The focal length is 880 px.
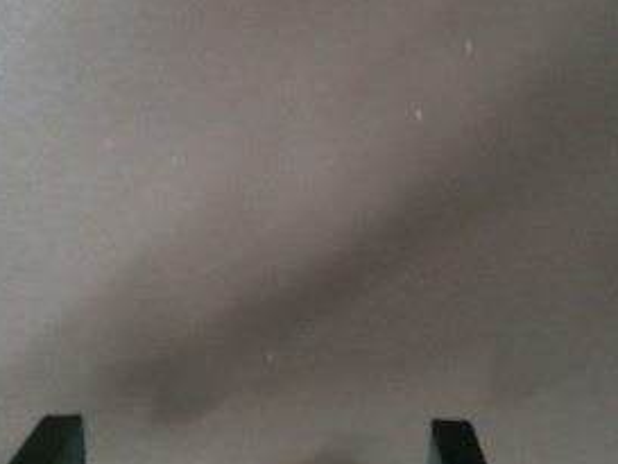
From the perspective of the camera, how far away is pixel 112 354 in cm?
18.4

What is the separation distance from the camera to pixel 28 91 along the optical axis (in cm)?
16.7

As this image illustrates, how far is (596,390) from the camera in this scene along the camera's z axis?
19.3cm

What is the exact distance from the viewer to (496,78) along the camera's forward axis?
17.2 cm

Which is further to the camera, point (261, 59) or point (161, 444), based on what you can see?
point (161, 444)

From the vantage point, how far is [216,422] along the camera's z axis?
0.621 ft

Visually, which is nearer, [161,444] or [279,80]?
[279,80]

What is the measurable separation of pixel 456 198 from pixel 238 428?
0.219ft

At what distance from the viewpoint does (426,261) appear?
18.2 centimetres

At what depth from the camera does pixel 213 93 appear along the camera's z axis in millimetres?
170

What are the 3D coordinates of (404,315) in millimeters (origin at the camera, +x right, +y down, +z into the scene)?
(20, 17, 185)

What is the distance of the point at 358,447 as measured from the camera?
0.633 ft

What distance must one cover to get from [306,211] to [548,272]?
0.05 m

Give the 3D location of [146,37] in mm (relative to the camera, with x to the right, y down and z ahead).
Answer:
(-31, -38, 166)

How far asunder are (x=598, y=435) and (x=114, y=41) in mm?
133

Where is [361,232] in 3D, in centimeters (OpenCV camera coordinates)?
(1.1, 0.0, 17.9)

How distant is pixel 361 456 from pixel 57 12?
0.11m

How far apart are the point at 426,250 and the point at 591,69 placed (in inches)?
1.95

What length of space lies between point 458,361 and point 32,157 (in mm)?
97

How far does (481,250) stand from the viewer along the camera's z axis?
182 millimetres
